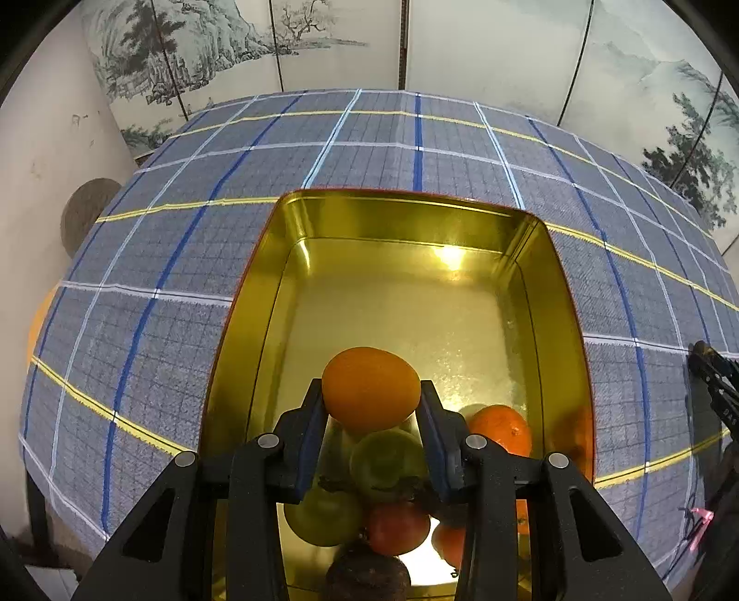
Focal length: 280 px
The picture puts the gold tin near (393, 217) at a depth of 7 inches.
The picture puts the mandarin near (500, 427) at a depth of 5 inches.
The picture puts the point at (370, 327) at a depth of 7 inches.
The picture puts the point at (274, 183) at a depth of 10 inches.
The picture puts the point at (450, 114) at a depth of 13 inches.
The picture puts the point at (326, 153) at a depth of 11 inches.
